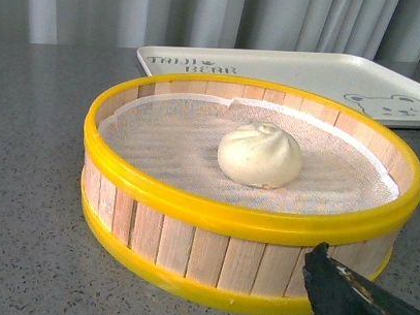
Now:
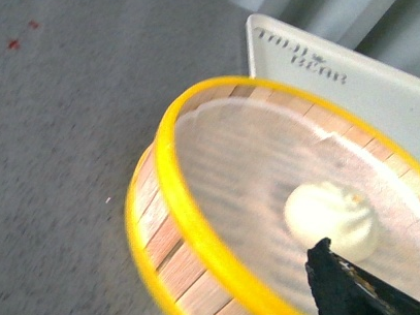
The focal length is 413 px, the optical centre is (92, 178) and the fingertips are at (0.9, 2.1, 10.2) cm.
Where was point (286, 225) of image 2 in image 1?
[225, 174]
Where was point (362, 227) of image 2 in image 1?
[282, 145]
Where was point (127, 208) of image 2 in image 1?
[86, 212]
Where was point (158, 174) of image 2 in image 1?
[94, 160]
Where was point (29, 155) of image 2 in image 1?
out of view
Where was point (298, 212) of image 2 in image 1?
[227, 156]
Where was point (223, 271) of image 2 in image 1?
[177, 204]
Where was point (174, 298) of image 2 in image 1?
[153, 260]
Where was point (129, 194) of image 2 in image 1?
[84, 202]
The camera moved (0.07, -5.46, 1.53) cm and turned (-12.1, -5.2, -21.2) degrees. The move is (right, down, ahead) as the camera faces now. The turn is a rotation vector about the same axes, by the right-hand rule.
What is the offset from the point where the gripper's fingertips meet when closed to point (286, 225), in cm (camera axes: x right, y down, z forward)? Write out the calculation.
Same point in image 1: (225, 174)
Lens distortion: small
With the camera's turn undone = (225, 174) rotated by (12.1, 5.2, 21.2) degrees = (277, 144)
Shift in y = 144 - 225 = -81 px
Pixels from centre = 144 - 178 = -34 px
Depth = (focal length * move down - pixels from centre * move ahead) / shift = (413 * (-5.46) - (-34) * 1.53) / (-81) = (-2254.98 - (-52.02)) / (-81) = -2202.96 / (-81) = 27.2 cm
Right of the camera = (x - centre x) * depth / focal length = (286 - 92) * 27.2 / 413 = 12.8 cm
Down from the camera = (y - centre y) * depth / focal length = (225 - 178) * 27.2 / 413 = 3.1 cm
Offset = (right, down, depth) - fingertips = (12.8, 3.1, 27.2) - (0.9, 2.1, 10.2) = (11.9, 1.0, 17.0) cm
Would the fingertips close on that exact spot? no
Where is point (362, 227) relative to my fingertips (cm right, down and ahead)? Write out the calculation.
Same point in image 1: (282, 145)
Lens distortion: small
With the camera's turn undone = (282, 145) rotated by (12.1, 5.2, 21.2) degrees = (349, 137)
Shift in y = 137 - 227 = -90 px
Pixels from centre = 137 - 178 = -41 px
Depth = (focal length * move down - pixels from centre * move ahead) / shift = (413 * (-5.46) - (-41) * 1.53) / (-90) = (-2254.98 - (-62.73)) / (-90) = -2192.25 / (-90) = 24.4 cm
Right of the camera: about 16.2 cm
Down from the camera: about 2.9 cm
Offset = (right, down, depth) - fingertips = (16.2, 2.9, 24.4) - (0.9, 2.1, 10.2) = (15.3, 0.8, 14.2) cm
Would the fingertips close on that exact spot? no
